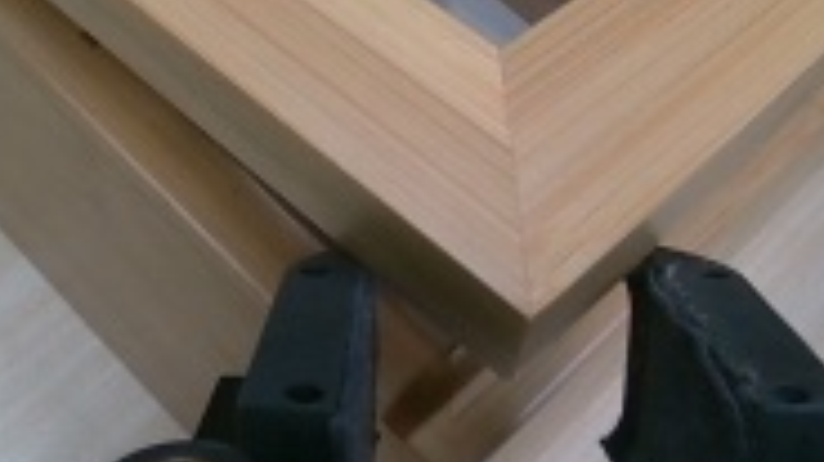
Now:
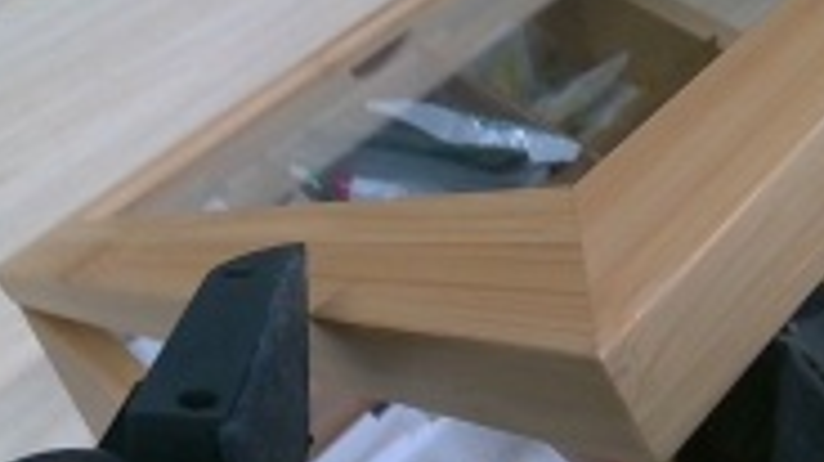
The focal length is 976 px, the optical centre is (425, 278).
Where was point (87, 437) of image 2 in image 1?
out of view
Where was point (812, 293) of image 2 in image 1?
on the gripper
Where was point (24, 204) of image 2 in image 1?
out of view
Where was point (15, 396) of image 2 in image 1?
out of view
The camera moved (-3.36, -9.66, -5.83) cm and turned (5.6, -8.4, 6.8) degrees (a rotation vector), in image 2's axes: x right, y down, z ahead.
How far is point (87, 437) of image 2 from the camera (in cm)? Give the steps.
In image 1: out of view, so can't triangulate
Depth ≈ 32.0 cm
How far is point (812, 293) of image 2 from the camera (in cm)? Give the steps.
In image 1: it moves with the camera, so can't triangulate
Depth ≈ 9.7 cm
